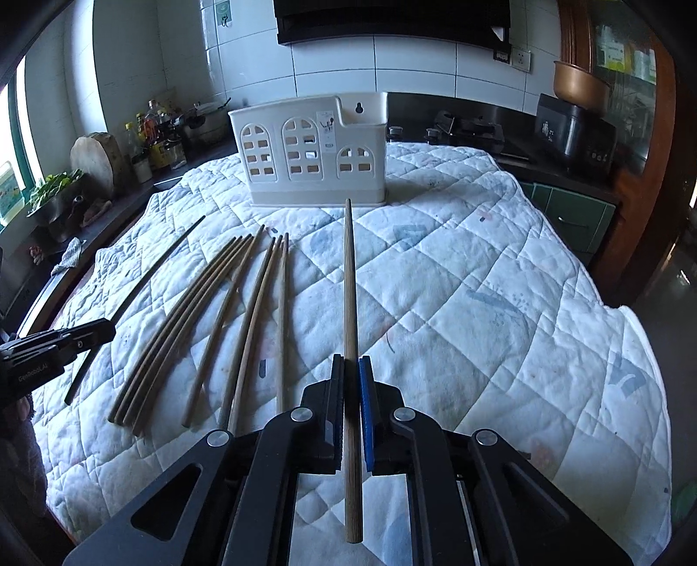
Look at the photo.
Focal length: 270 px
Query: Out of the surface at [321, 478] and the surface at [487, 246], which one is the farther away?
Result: The surface at [487, 246]
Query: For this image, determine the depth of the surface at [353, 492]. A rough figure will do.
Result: 9 centimetres
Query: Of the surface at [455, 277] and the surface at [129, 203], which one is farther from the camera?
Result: The surface at [129, 203]
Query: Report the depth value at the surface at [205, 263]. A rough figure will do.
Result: 27 centimetres
